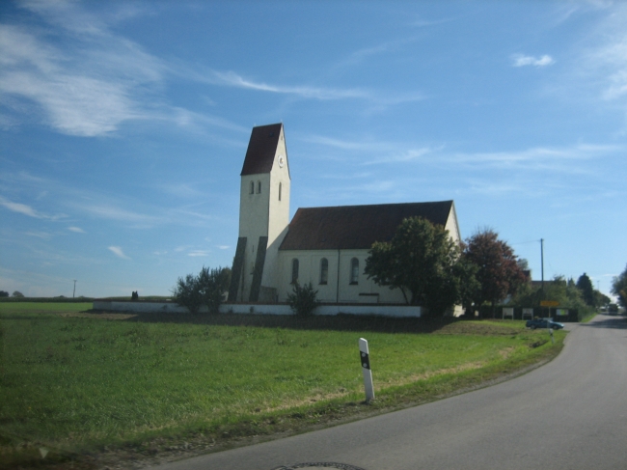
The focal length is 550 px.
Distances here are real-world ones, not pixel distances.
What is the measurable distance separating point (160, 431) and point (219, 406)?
256 cm

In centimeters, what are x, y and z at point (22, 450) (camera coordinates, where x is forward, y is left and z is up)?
(676, 358, -265)

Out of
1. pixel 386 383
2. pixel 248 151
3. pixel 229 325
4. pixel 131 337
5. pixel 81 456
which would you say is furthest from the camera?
pixel 248 151

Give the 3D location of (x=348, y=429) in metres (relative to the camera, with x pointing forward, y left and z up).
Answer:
(8.30, -0.53, -2.94)

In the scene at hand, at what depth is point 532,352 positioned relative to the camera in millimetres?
22750

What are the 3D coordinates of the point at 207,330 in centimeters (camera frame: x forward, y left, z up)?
(3098, 596, -539)

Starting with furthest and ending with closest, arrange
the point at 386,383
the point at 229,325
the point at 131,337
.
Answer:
the point at 229,325 > the point at 131,337 > the point at 386,383

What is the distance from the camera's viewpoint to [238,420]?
892 cm

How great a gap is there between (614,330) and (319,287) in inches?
1048

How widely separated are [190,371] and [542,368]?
11017mm

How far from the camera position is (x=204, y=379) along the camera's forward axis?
1388cm

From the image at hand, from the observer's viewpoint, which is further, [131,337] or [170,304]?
[170,304]

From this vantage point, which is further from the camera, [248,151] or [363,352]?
[248,151]

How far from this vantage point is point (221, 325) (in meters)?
37.5

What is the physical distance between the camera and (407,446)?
283 inches

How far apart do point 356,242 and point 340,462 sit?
150 feet

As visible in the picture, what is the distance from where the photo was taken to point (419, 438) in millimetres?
7625

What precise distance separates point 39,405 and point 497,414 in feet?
26.6

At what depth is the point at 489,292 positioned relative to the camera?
169 ft

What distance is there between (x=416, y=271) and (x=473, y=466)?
1380 inches

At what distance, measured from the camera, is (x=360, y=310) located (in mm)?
42531

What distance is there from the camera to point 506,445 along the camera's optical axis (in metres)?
7.20

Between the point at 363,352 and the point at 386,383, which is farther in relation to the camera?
the point at 386,383
